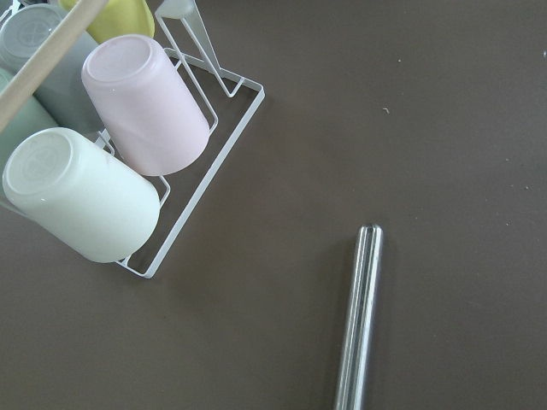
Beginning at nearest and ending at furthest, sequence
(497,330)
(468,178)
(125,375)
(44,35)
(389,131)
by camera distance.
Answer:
(44,35) < (497,330) < (125,375) < (468,178) < (389,131)

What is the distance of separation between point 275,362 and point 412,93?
29.6 cm

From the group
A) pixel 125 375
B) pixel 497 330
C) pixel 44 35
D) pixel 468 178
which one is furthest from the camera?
pixel 468 178

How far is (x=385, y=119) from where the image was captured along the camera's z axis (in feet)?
1.33

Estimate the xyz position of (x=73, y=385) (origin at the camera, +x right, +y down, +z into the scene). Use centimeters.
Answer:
(-17.8, 15.8, 35.1)

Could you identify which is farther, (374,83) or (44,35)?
(374,83)

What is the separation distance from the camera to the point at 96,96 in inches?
10.20

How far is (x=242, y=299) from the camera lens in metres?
0.36

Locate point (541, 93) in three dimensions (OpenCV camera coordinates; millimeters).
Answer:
(267, -114, 394)

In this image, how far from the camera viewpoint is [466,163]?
379mm

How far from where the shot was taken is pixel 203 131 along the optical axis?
0.32 metres

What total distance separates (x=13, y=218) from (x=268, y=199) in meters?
0.27

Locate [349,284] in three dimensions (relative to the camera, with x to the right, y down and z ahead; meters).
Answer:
(0.068, 0.068, 0.353)

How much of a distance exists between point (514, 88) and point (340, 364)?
320mm

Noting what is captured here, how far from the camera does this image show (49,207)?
237 mm

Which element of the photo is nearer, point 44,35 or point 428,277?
point 44,35

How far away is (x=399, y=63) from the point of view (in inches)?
16.71

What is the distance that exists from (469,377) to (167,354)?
25.4 centimetres

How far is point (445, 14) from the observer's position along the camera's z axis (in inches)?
17.28

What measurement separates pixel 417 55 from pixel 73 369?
45.9cm

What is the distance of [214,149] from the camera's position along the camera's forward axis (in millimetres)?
413

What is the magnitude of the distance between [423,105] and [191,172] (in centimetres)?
24.6

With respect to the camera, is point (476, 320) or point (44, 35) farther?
point (476, 320)
